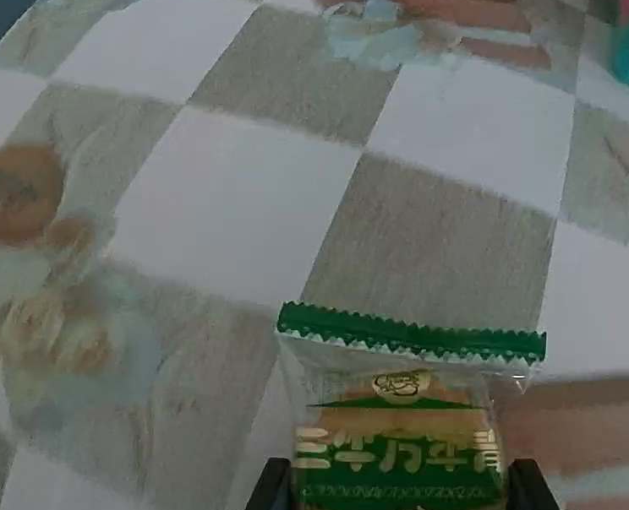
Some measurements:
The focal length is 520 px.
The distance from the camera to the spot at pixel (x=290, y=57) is 185 mm.
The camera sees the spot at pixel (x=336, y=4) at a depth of 199 mm.
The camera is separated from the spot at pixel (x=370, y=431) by 102 mm.
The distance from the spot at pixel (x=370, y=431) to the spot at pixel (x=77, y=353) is 90 mm.
